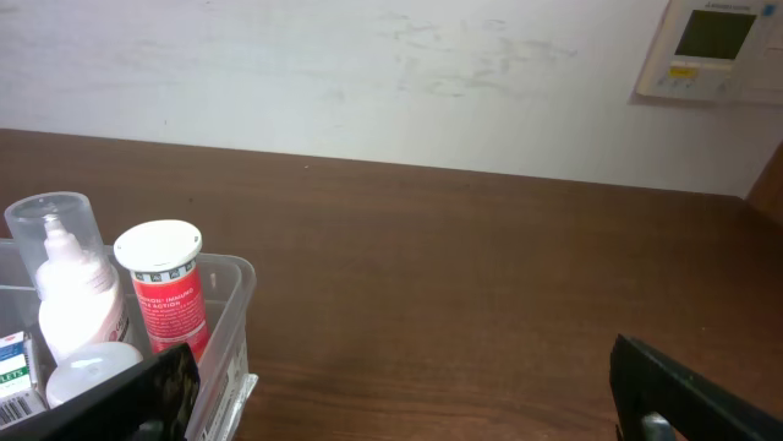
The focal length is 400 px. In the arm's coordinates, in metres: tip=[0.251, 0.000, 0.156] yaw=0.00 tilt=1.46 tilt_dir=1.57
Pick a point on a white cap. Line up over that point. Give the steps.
White cap: pixel (159, 245)
Spot straight below the gripper: below the image
Offset right in the image ≈ -0.098 m
Offset up in the image ≈ 0.078 m
Image right, in the arm's axes = (cos(yaw), sin(yaw)) = (cos(0.00), sin(0.00)) = (1.000, 0.000)
Image up, in the arm's axes = (-sin(yaw), cos(yaw)) = (0.000, 1.000)
Move = offset right × image right + offset up × image up = -0.098 × (1.000, 0.000) + 0.078 × (0.000, 1.000) = (-0.098, 0.078) m
Target = tip + move = (0.251, 0.000) + (-0.098, 0.078) = (0.153, 0.078) m
Length of the move = √((-0.098)² + 0.078²) = 0.125 m
Already lined up (within 0.02 m)? 0.125 ≥ 0.02, so no
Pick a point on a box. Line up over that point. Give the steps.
Box: pixel (226, 271)
Spot straight below the gripper: below the image
Offset right in the image ≈ -0.089 m
Offset up in the image ≈ 0.118 m
Image right, in the arm's axes = (cos(yaw), sin(yaw)) = (cos(0.00), sin(0.00)) = (1.000, 0.000)
Image up, in the arm's axes = (-sin(yaw), cos(yaw)) = (0.000, 1.000)
Move = offset right × image right + offset up × image up = -0.089 × (1.000, 0.000) + 0.118 × (0.000, 1.000) = (-0.089, 0.118) m
Target = tip + move = (0.251, 0.000) + (-0.089, 0.118) = (0.162, 0.118) m
Length of the move = √((-0.089)² + 0.118²) = 0.148 m
Already lined up (within 0.02 m)? 0.148 ≥ 0.02, so no
